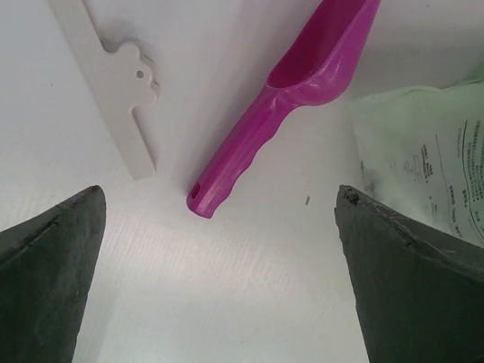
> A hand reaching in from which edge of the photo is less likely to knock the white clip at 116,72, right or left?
Right
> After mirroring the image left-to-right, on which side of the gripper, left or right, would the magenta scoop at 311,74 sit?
Left
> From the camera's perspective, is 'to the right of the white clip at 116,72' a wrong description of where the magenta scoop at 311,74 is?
No
